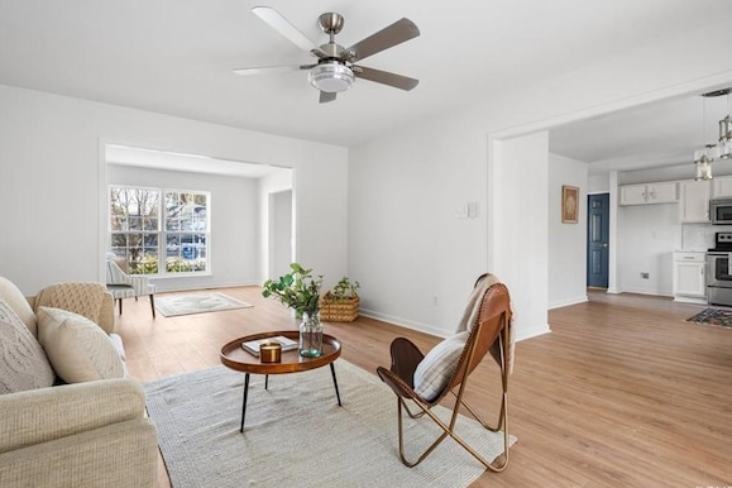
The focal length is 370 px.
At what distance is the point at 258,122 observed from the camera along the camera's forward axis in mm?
4546

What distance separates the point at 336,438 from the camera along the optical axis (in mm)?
2112

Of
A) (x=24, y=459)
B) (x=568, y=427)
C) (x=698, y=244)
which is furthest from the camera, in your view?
(x=698, y=244)

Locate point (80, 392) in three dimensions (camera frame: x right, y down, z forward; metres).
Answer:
(-0.78, 0.41, 1.03)

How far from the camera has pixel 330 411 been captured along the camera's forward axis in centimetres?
243

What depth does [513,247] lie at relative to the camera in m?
4.11

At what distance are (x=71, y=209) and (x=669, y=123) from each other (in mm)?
7038

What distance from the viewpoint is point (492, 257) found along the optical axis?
3.74 metres

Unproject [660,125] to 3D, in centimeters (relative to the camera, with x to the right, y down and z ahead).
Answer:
(384, -154, 483)

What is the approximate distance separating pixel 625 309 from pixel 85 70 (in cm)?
756

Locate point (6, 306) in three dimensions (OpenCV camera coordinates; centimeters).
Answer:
(-138, 24, 144)

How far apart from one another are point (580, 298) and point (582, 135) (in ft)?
9.78

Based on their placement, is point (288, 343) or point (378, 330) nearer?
point (288, 343)

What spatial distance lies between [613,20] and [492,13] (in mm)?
801

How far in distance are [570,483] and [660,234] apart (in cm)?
753

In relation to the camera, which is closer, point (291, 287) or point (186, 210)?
point (291, 287)

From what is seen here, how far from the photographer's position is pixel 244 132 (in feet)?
16.0

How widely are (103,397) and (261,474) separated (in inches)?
40.6

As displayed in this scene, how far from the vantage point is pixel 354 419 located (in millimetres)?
2334

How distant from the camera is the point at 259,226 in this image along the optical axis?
8804 mm

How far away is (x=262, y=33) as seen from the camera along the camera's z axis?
253cm

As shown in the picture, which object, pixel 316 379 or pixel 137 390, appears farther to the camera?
pixel 316 379

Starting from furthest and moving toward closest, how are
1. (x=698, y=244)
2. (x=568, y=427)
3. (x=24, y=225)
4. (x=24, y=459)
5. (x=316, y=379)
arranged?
(x=698, y=244), (x=24, y=225), (x=316, y=379), (x=568, y=427), (x=24, y=459)
